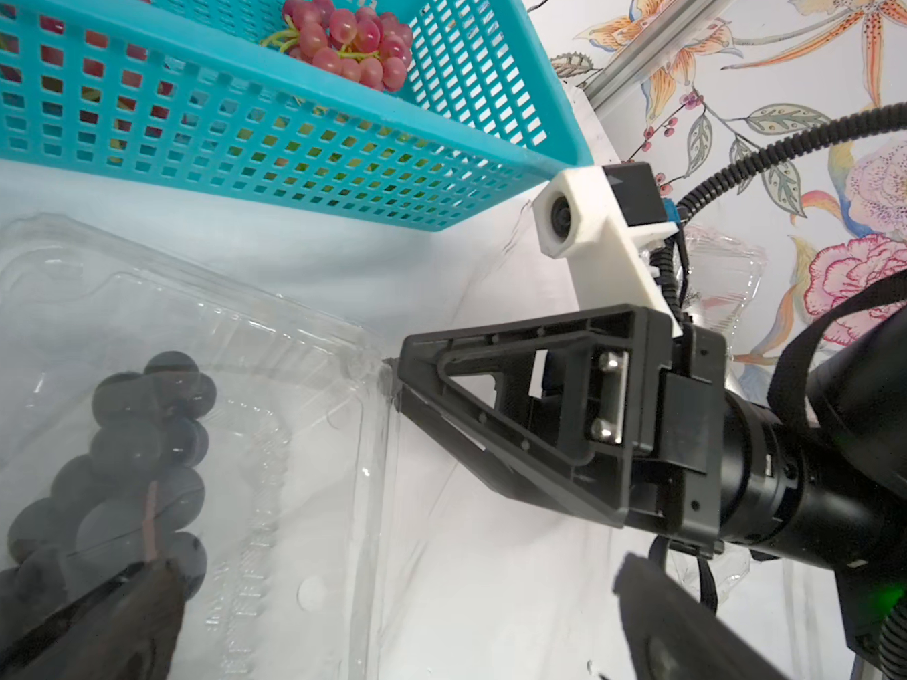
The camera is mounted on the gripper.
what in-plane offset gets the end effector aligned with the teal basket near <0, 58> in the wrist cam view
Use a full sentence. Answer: Lining up the fingers on the teal basket near <0, 58> means moving them 0.121 m left and 0.096 m up.
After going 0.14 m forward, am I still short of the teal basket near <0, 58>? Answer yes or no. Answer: No
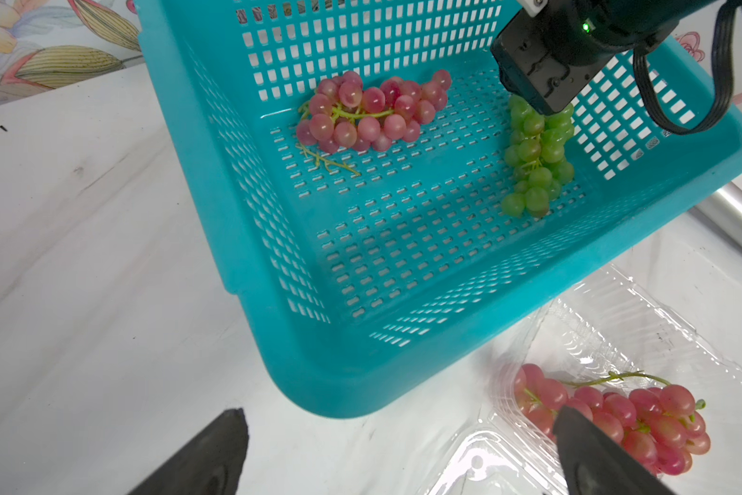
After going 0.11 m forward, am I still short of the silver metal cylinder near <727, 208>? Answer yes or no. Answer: Yes
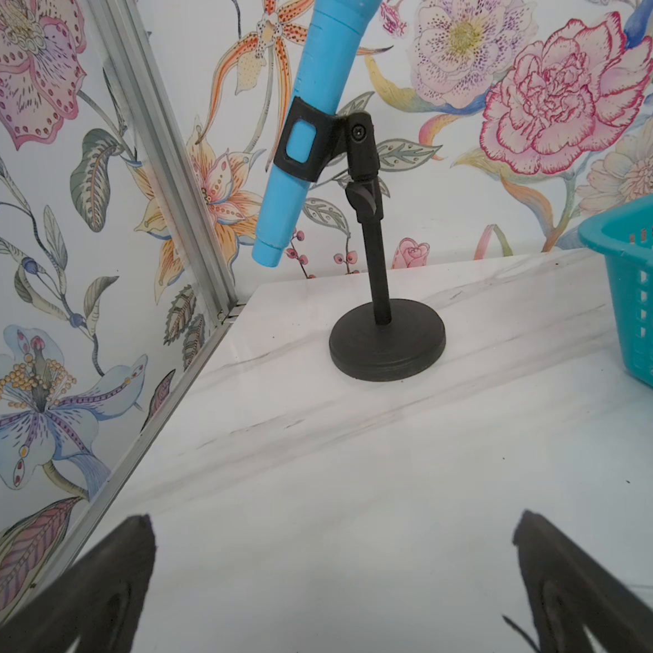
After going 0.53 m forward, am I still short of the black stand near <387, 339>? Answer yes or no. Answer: No
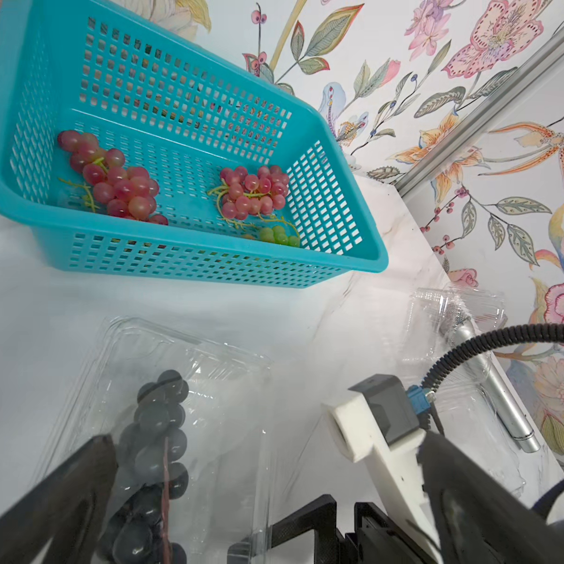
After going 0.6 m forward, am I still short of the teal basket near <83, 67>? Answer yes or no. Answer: No
